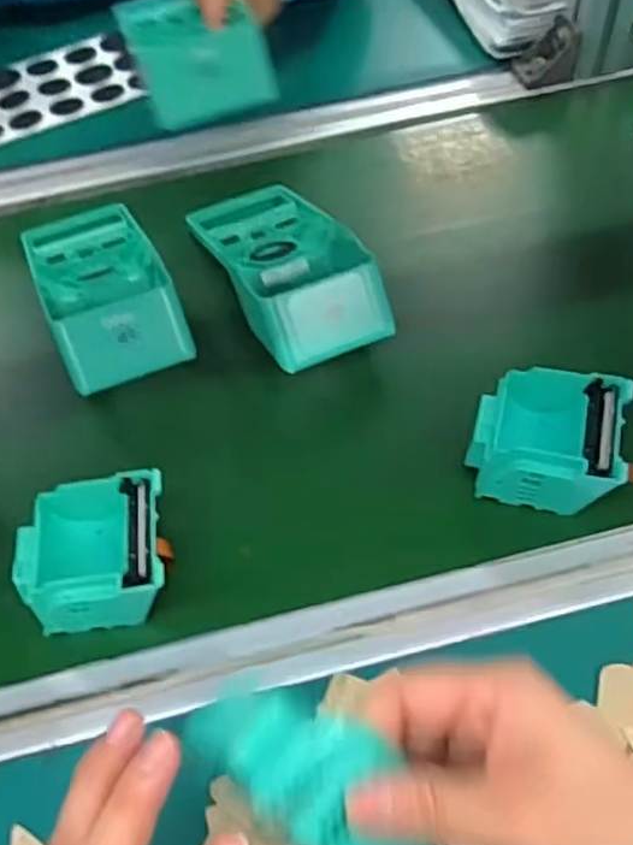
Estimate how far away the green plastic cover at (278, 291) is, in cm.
53.3
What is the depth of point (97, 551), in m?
0.407
